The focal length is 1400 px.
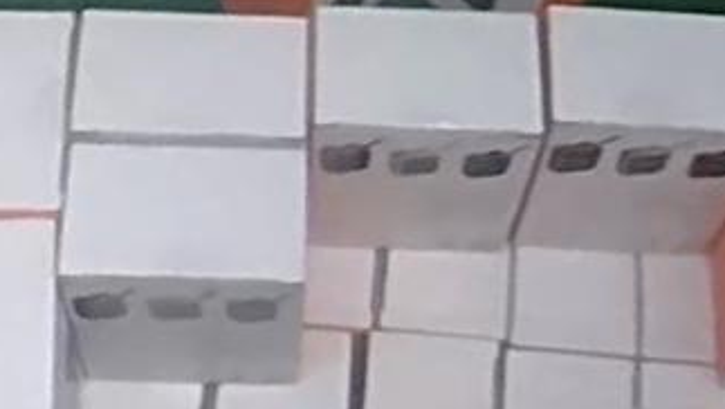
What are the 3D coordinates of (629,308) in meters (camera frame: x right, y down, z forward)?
(0.134, 0.052, 0.695)

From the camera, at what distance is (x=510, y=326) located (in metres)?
0.68

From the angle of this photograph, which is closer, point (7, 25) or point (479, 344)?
point (7, 25)

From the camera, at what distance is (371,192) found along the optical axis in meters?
0.68

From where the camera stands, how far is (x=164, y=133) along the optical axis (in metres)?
0.59

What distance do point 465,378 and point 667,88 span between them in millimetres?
169

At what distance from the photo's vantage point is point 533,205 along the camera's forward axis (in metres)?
0.66

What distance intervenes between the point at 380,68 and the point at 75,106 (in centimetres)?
13.0

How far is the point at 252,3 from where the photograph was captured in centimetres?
80.0

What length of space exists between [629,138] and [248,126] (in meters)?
0.17

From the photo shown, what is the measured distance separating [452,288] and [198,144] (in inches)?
6.44

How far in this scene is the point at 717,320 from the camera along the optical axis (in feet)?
2.25

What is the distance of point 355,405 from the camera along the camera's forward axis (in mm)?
654

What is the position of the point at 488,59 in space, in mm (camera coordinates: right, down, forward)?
(55, -64, 620)

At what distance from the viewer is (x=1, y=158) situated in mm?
573

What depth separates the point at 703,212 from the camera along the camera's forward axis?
0.66 m

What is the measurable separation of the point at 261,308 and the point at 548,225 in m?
0.17

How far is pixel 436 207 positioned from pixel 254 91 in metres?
0.12

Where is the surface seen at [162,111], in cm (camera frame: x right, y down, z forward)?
(-8.4, -3.9, 59.2)

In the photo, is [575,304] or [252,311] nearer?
[252,311]

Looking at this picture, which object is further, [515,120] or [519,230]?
[519,230]
